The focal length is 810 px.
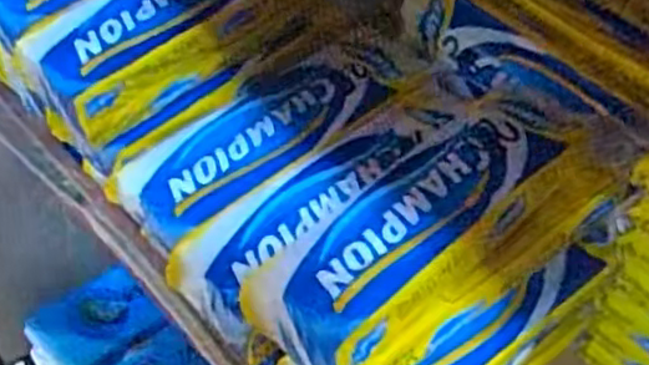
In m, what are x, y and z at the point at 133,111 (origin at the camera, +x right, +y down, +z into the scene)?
(-0.082, -0.030, 0.343)

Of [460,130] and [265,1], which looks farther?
[265,1]

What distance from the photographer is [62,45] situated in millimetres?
339

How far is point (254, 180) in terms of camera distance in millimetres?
344

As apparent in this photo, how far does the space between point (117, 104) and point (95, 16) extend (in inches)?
1.71

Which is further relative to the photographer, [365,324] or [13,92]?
[13,92]

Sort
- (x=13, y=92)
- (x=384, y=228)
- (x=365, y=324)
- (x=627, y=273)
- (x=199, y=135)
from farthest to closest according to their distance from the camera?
(x=13, y=92) > (x=199, y=135) > (x=627, y=273) > (x=384, y=228) > (x=365, y=324)

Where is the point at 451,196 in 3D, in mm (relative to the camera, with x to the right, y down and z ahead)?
(46, 5, 303)

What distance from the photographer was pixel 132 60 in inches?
13.21

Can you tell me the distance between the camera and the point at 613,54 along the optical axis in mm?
359

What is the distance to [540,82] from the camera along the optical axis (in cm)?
35.3

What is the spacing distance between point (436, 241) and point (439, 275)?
1.3cm

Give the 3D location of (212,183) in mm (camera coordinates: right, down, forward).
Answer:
(-48, 1, 339)

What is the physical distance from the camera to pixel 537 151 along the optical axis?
31.6cm

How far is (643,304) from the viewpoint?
1.062ft

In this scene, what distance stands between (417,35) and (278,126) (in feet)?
0.262

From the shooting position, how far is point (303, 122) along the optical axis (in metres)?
0.368

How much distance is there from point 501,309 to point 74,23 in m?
0.213

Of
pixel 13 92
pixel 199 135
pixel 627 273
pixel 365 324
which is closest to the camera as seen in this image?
pixel 365 324

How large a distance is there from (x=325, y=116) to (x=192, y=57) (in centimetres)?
6.5

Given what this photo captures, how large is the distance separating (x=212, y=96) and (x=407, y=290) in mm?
147

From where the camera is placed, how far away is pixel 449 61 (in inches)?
14.98

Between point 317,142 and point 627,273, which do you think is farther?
point 317,142
